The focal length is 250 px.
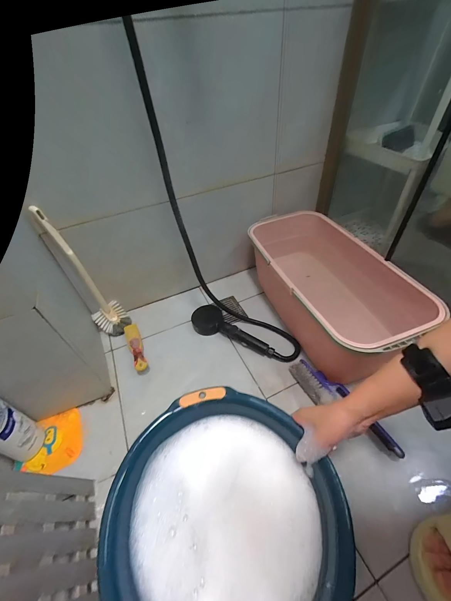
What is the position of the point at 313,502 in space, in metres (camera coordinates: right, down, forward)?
(0.133, 0.308, 0.385)

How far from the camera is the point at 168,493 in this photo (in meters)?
0.397

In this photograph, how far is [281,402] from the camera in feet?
1.860

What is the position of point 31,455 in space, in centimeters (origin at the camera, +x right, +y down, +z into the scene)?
(-39.1, 31.4, 51.1)

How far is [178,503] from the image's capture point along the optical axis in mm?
390

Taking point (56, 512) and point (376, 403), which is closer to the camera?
point (376, 403)

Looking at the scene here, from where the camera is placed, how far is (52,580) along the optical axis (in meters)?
0.335

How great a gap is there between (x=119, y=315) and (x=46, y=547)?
1.630 feet

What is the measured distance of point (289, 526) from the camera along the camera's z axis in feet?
1.214

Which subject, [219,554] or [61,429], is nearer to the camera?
[219,554]

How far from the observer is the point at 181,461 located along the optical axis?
0.428 metres

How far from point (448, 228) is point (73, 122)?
83.3cm

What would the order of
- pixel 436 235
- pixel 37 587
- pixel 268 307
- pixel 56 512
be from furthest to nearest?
pixel 268 307 > pixel 436 235 > pixel 56 512 > pixel 37 587

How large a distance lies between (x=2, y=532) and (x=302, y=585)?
15.14 inches

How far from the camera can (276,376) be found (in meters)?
0.608

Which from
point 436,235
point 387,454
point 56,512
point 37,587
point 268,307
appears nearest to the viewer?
point 37,587

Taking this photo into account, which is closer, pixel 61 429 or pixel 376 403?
pixel 376 403

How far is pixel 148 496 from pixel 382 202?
1.078 meters

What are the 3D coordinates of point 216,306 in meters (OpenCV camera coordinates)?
(-0.027, 0.018, 0.726)

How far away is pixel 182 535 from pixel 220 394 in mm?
200

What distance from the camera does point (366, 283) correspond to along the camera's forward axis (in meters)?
0.688

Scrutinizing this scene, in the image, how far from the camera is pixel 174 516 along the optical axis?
378 millimetres

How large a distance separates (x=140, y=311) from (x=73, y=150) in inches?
18.09
